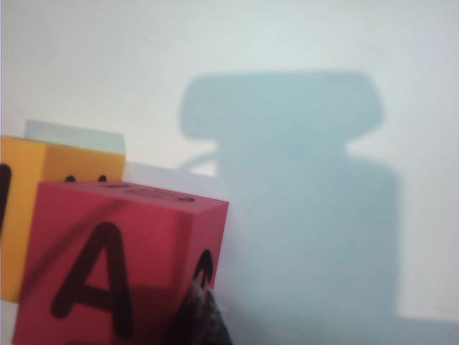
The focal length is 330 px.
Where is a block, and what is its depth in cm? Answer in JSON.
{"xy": [118, 251], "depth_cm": 9.3}
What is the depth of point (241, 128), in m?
0.141
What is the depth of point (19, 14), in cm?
16.0
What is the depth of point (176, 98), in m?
0.146
